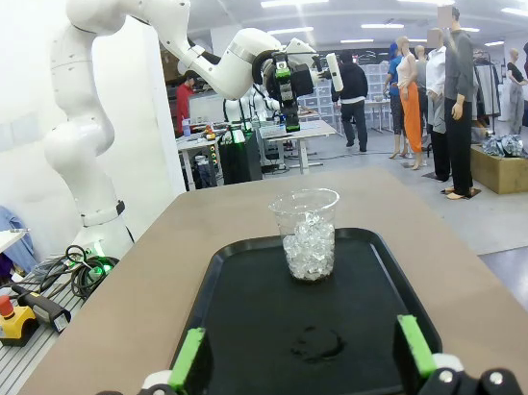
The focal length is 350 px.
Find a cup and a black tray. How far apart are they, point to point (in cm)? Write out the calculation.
Cup: at (304, 211), depth ≈ 40.7 cm
Black tray: at (265, 319), depth ≈ 38.1 cm
Gap in the image plane ≈ 12.9 cm
Depth gap = 40.7 - 38.1 = 2.6 cm
Total distance = √(gap in the image plane² + depth gap²) = √(12.9² + 2.6²) = 13.2 cm
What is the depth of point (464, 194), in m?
2.906
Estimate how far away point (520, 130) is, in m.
4.270
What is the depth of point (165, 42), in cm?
71.5
